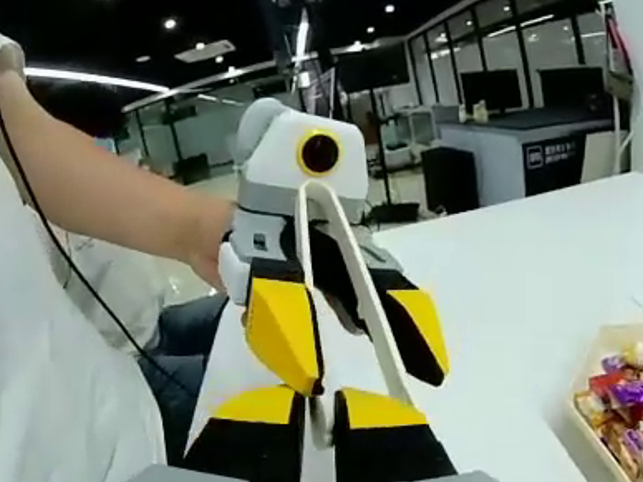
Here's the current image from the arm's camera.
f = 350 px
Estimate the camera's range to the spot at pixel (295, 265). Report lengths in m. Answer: approximately 0.15 m
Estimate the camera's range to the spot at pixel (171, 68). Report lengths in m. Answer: approximately 4.82 m
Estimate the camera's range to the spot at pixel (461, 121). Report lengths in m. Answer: approximately 2.66 m
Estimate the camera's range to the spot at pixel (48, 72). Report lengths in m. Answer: approximately 2.93 m
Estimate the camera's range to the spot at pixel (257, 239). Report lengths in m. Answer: approximately 0.17 m
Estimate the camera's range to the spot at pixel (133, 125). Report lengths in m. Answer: approximately 5.08 m
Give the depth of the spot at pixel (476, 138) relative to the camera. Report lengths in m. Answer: approximately 2.36 m
